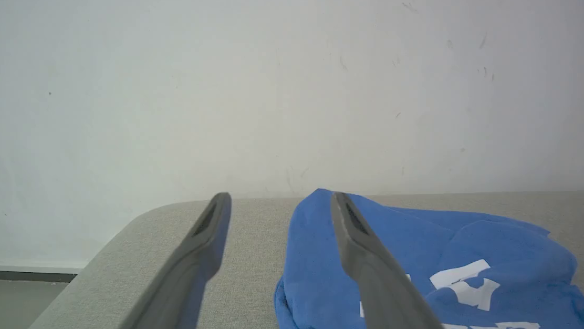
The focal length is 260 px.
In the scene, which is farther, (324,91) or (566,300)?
(324,91)

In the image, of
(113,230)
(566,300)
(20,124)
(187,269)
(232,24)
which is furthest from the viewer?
(113,230)

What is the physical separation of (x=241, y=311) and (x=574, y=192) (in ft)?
2.037

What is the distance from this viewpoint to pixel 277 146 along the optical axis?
60.2cm

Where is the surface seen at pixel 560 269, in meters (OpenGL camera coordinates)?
(0.257, -0.101, -0.238)

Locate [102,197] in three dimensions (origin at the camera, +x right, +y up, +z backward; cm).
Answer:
(-50.7, -8.8, -68.4)

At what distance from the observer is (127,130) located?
0.601 metres

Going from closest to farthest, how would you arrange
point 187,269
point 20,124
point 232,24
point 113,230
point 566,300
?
1. point 187,269
2. point 566,300
3. point 232,24
4. point 20,124
5. point 113,230

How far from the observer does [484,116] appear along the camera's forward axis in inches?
21.72

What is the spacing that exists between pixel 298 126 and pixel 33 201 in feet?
2.537

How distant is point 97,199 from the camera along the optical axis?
68.8 centimetres

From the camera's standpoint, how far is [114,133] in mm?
605

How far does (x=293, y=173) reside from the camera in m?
0.628

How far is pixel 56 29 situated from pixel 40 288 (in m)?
0.853

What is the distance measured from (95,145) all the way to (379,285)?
751 mm

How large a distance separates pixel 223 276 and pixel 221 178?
363 millimetres

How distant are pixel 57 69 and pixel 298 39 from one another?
0.530 metres

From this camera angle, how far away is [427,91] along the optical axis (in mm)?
537

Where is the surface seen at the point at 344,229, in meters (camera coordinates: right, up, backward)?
(0.017, -0.022, -0.086)

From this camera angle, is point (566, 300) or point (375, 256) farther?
point (566, 300)

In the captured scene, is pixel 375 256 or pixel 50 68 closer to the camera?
pixel 375 256

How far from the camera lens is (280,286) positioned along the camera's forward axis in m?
0.272

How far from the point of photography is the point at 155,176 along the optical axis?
0.650 meters
